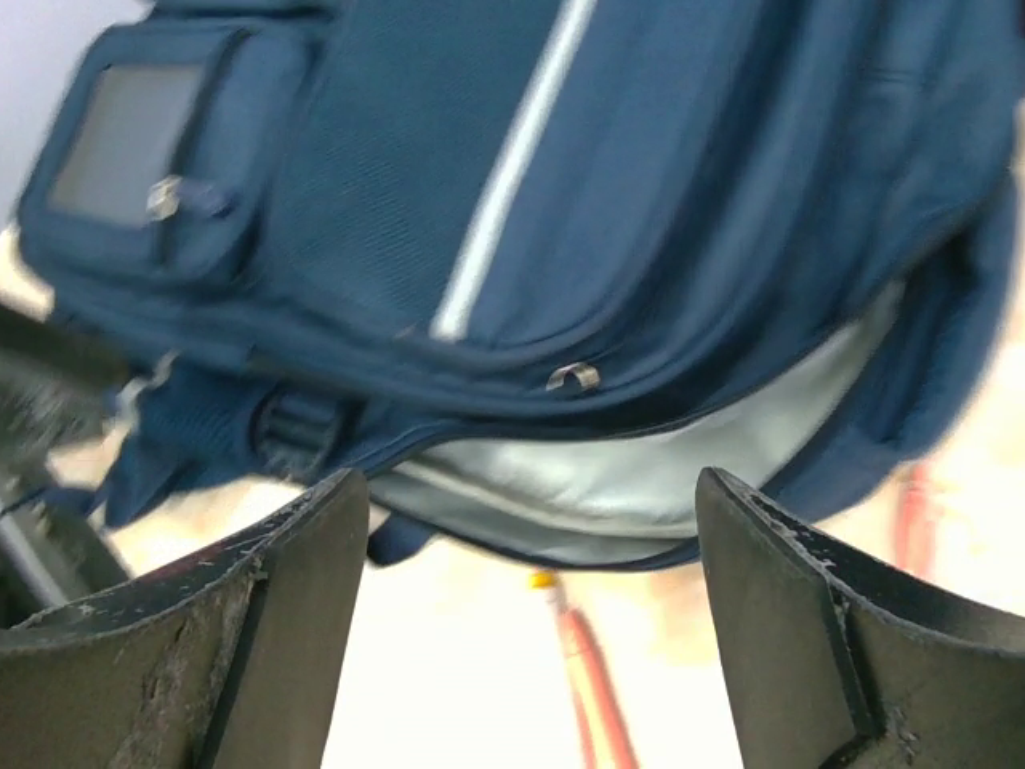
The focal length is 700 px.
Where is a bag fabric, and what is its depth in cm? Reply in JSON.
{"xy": [524, 255], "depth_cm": 21.2}
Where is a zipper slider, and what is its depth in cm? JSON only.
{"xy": [180, 193], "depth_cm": 28.0}
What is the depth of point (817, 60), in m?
0.20
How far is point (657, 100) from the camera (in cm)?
20.4
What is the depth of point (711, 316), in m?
0.20
